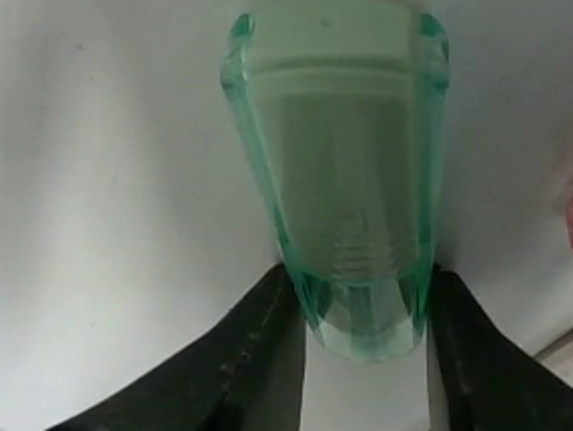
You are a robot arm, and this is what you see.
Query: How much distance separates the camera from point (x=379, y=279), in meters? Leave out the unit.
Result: 0.128
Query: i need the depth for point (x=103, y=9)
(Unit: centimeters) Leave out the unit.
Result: 9.7
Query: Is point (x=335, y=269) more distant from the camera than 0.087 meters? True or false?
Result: true
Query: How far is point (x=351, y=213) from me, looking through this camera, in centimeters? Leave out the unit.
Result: 11.4
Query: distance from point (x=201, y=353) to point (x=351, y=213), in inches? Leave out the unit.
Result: 1.2
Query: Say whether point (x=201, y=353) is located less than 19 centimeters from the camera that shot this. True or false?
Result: true
